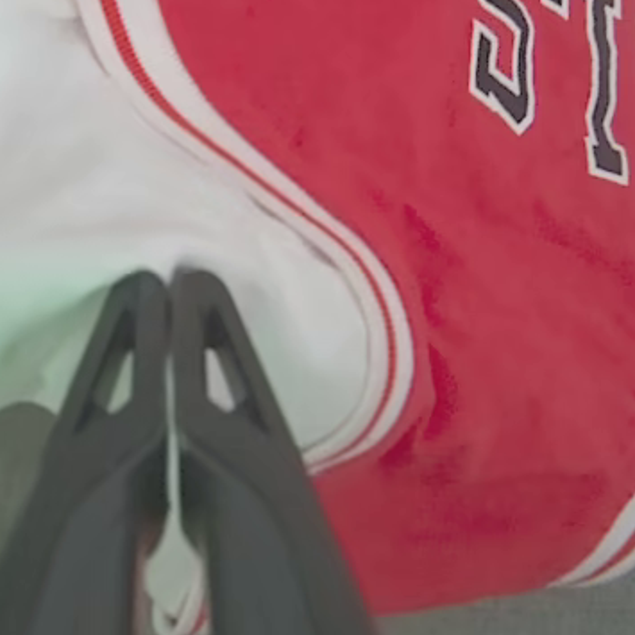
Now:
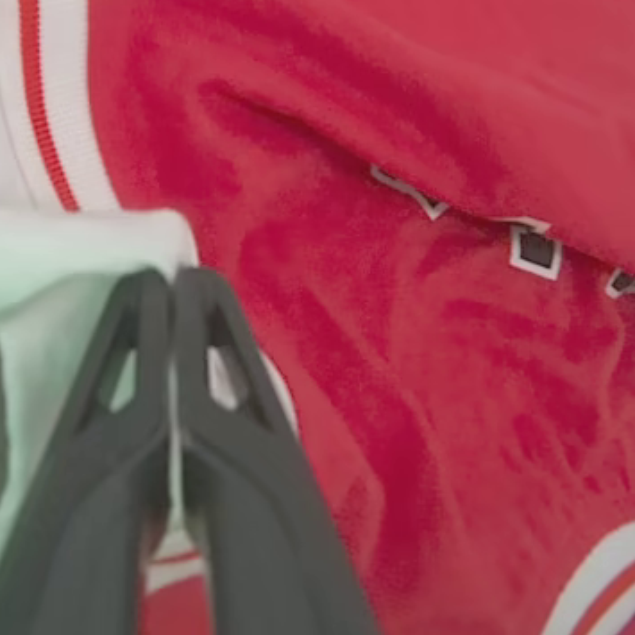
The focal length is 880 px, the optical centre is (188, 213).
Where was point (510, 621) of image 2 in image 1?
[608, 466]
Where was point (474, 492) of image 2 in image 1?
[582, 362]
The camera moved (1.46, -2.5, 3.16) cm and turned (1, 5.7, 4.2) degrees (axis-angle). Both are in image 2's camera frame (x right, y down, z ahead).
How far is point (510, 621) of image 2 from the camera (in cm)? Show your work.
Same point in image 1: (608, 466)
Lens distortion: small
With the camera's turn undone = (608, 466) rotated by (-1, -5.7, -4.2) degrees = (524, 445)
Parallax in y = 445 - 621 = -176 px
Pixels from centre = 445 - 213 = 232 px
Depth = (focal length · move down - pixels from centre · move ahead) / parallax = (880 · (-2.5) - 232 · 3.16) / (-176) = (-2200 - 733.12) / (-176) = -2933.12 / (-176) = 16.7 cm
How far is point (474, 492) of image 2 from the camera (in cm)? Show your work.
Same point in image 1: (582, 362)
Lens distortion: small
With the camera's turn undone = (582, 362) rotated by (-1, -5.7, -4.2) degrees = (492, 347)
Parallax in y = 347 - 492 = -145 px
Pixels from centre = 347 - 213 = 134 px
Depth = (focal length · move down - pixels from centre · move ahead) / parallax = (880 · (-2.5) - 134 · 3.16) / (-145) = (-2200 - 423.44) / (-145) = -2623.44 / (-145) = 18.1 cm
